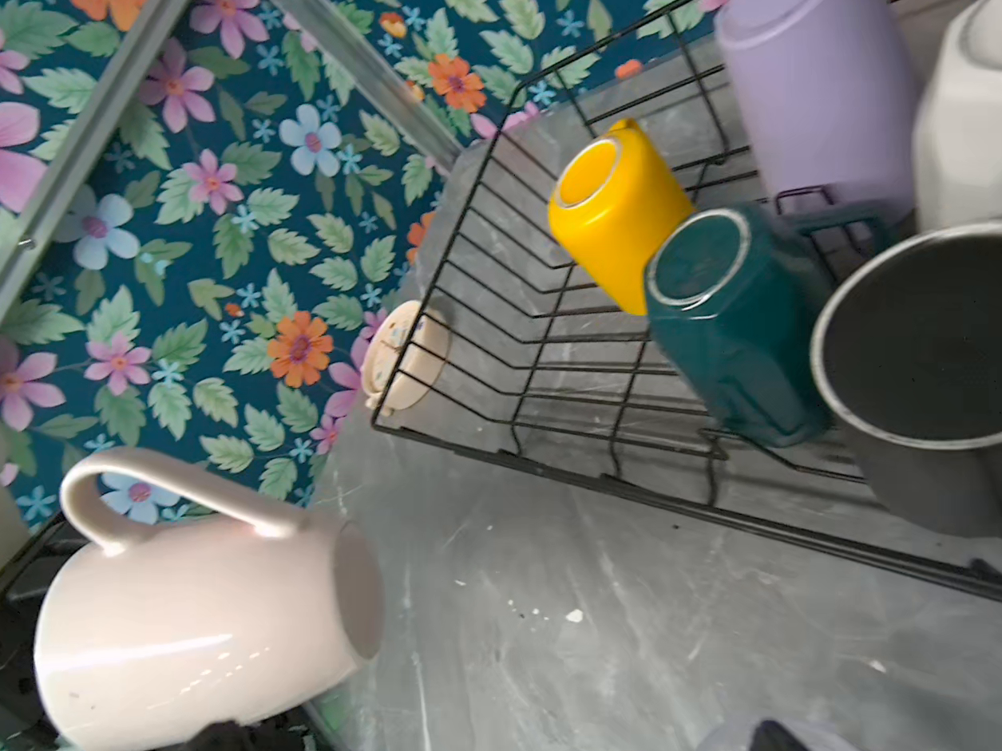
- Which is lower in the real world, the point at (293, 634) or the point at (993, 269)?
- The point at (993, 269)
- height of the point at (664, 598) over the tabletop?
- 0 mm
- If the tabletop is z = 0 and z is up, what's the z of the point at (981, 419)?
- 121 mm
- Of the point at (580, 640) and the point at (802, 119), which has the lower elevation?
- The point at (580, 640)
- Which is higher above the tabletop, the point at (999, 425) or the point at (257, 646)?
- The point at (257, 646)
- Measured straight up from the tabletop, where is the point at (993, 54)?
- 138 mm
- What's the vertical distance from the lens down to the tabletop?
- 324 mm
